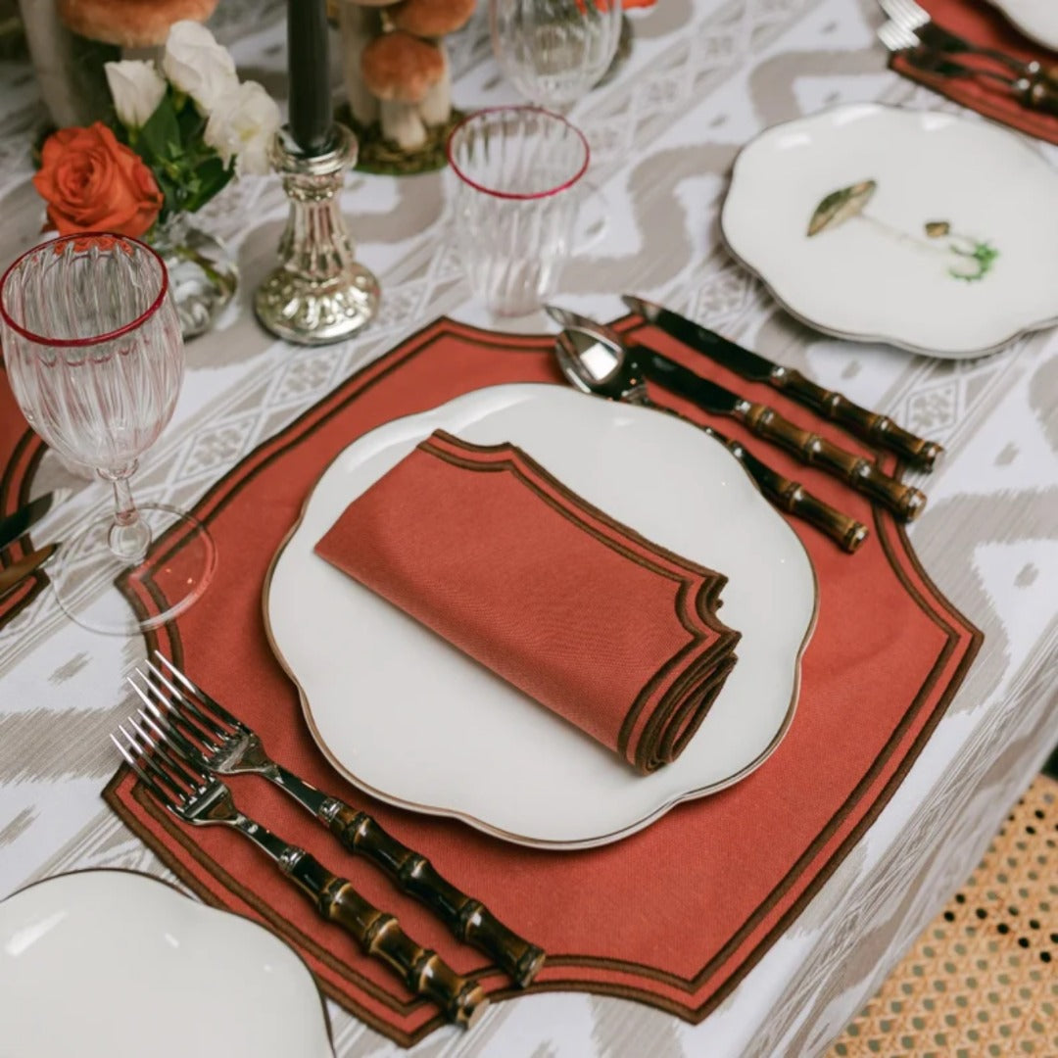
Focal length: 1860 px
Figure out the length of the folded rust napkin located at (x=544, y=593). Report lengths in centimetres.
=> Probably 19.0 cm.
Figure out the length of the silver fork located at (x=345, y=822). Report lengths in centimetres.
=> Probably 22.3 cm.
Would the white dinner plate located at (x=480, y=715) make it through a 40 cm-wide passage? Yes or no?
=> yes
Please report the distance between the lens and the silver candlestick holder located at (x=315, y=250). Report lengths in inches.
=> Estimated at 41.5 in.
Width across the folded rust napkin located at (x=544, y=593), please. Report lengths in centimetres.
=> Probably around 8.9 cm.
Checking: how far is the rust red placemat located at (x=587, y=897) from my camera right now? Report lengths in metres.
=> The camera is 0.833 m from the rust red placemat located at (x=587, y=897).
